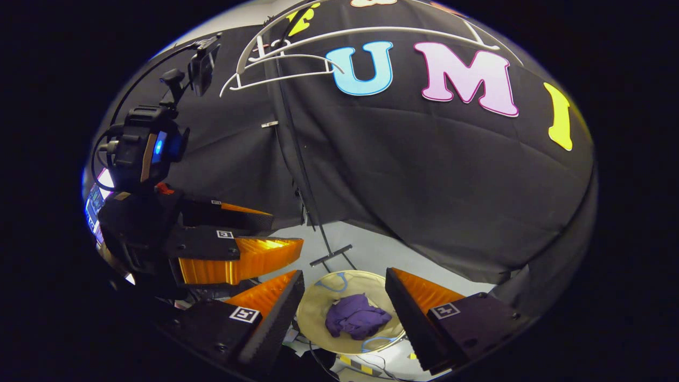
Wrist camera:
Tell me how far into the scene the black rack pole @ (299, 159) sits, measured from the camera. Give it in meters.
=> 0.626 metres
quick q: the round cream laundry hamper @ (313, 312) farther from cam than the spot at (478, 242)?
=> no
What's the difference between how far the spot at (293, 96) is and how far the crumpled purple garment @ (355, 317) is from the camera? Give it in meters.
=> 0.307 metres
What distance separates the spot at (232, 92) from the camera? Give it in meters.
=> 0.718 metres
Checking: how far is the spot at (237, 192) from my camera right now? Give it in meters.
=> 1.054 metres
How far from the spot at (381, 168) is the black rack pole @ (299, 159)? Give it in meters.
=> 0.387 metres
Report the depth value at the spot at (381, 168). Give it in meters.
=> 0.795 metres
